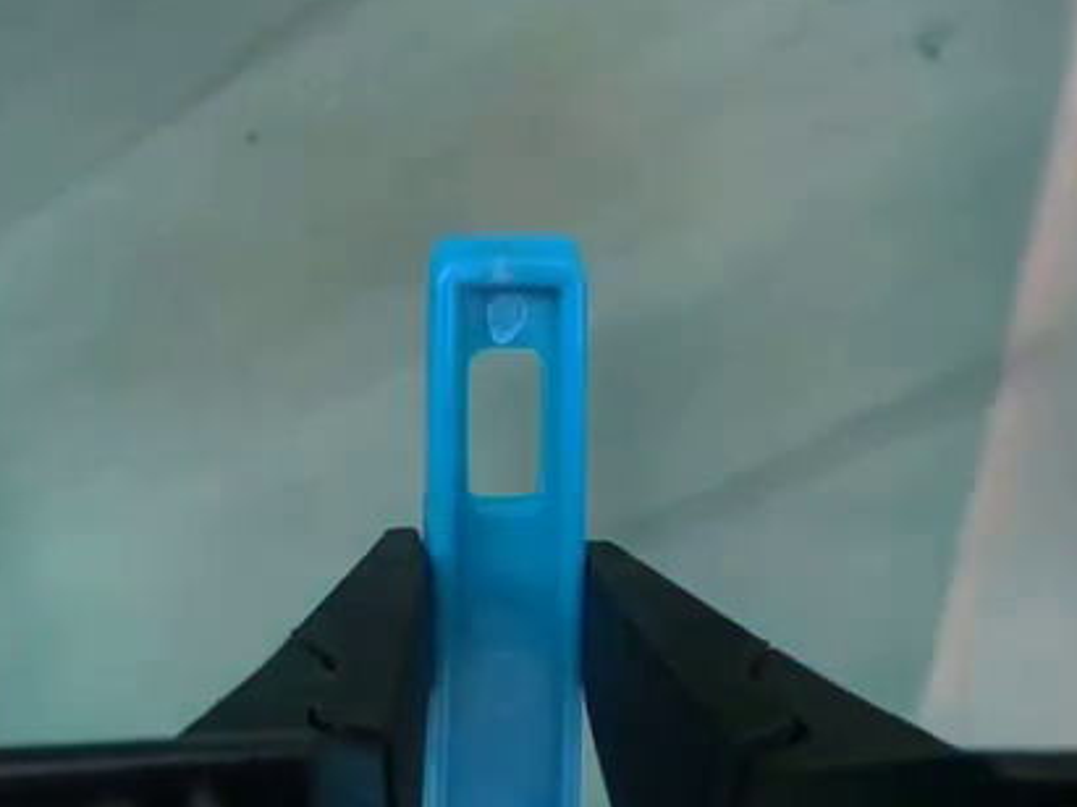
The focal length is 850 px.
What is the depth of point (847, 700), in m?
0.066
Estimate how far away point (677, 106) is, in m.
0.118
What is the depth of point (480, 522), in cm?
9.8
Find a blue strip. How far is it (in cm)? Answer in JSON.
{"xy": [509, 289], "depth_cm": 9.7}
